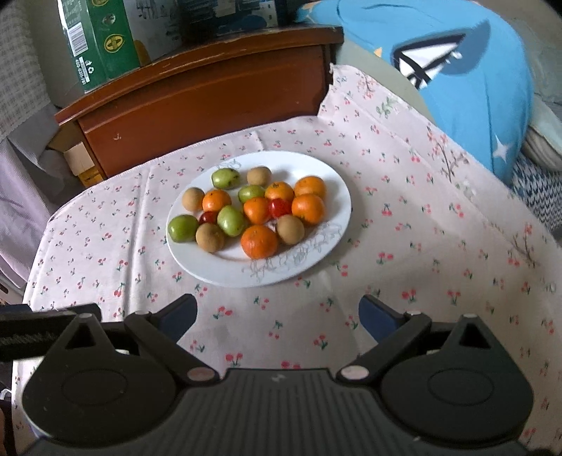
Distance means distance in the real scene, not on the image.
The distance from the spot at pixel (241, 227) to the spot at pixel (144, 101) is eleven inches.
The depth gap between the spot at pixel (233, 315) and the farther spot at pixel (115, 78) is three inches.
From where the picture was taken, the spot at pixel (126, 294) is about nine inches away.
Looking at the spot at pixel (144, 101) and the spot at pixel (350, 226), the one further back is the spot at pixel (144, 101).
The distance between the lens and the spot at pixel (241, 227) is ten inches.
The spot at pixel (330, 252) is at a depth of ten inches.
